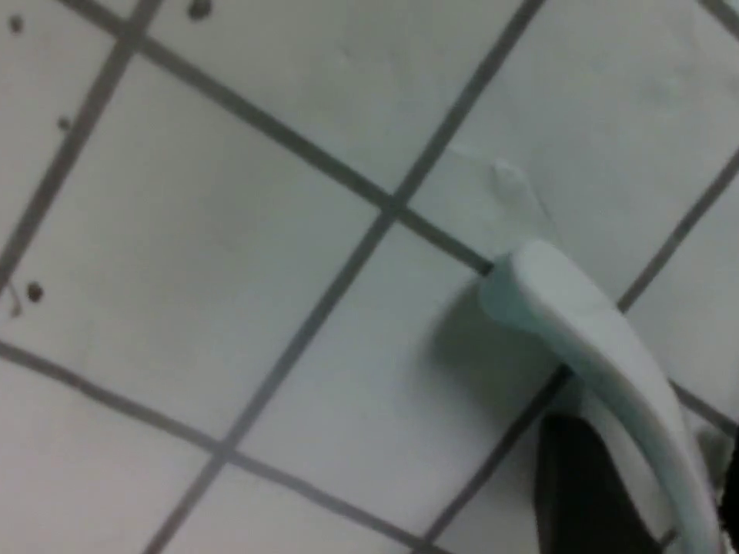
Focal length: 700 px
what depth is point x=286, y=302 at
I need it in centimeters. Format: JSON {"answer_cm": 10.4}
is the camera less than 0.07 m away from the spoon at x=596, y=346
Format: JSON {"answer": false}
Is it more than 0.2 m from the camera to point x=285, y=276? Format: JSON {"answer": false}
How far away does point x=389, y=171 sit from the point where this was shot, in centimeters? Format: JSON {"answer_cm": 9.9}
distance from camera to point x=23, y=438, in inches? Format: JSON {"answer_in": 4.3}
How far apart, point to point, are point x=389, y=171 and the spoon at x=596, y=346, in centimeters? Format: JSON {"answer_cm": 4.1}
